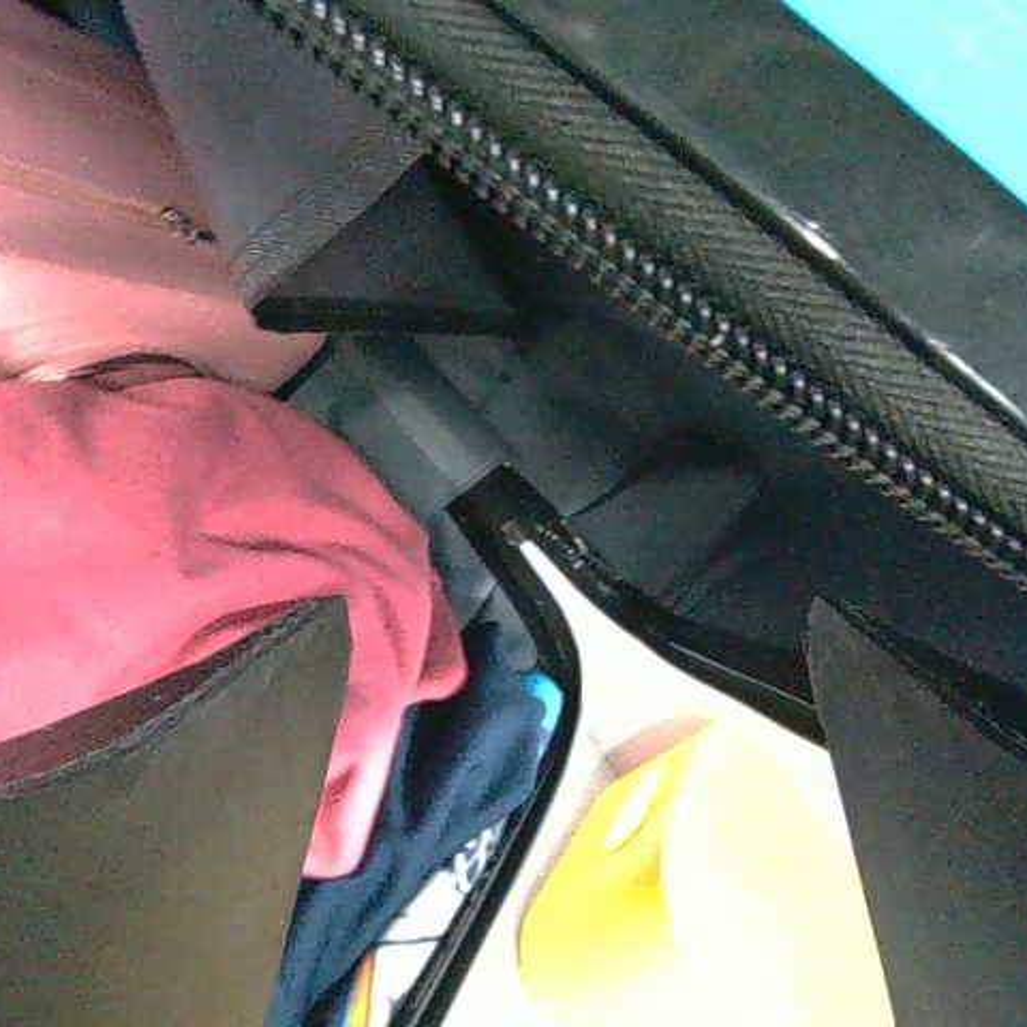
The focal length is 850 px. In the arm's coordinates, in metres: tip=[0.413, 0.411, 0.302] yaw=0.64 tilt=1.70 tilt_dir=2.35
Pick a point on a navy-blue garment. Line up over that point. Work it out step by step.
Navy-blue garment: at (465, 771)
Where the gripper would land: (165, 859)
Gap right in the image ≈ 0.093 m
Gap up in the image ≈ 0.070 m
Image right, in the arm's axes = (cos(yaw), sin(yaw)) = (cos(0.64), sin(0.64)) = (0.802, 0.597)
Image up, in the arm's axes = (-sin(yaw), cos(yaw)) = (-0.597, 0.802)
Move = gap right × image right + gap up × image up = 0.093 × (0.802, 0.597) + 0.070 × (-0.597, 0.802) = (0.033, 0.112) m
Goal = tip + move = (0.413, 0.411) + (0.033, 0.112) = (0.446, 0.523) m
Length of the move = √(0.033² + 0.112²) = 0.117 m
Lined up before moving (within 0.02 m)? 0.117 ≥ 0.02, so no
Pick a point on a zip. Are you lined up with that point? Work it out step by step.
Zip: at (31, 180)
Where the gripper would land: (165, 859)
Gap right in the image ≈ -0.130 m
Gap up in the image ≈ 0.172 m
Image right, in the arm's axes = (cos(yaw), sin(yaw)) = (cos(0.64), sin(0.64)) = (0.802, 0.597)
Image up, in the arm's axes = (-sin(yaw), cos(yaw)) = (-0.597, 0.802)
Move = gap right × image right + gap up × image up = -0.130 × (0.802, 0.597) + 0.172 × (-0.597, 0.802) = (-0.207, 0.060) m
Goal = tip + move = (0.413, 0.411) + (-0.207, 0.060) = (0.206, 0.471) m
Length of the move = √((-0.207)² + 0.060²) = 0.216 m
Lined up (within 0.02 m)? 0.216 ≥ 0.02, so no
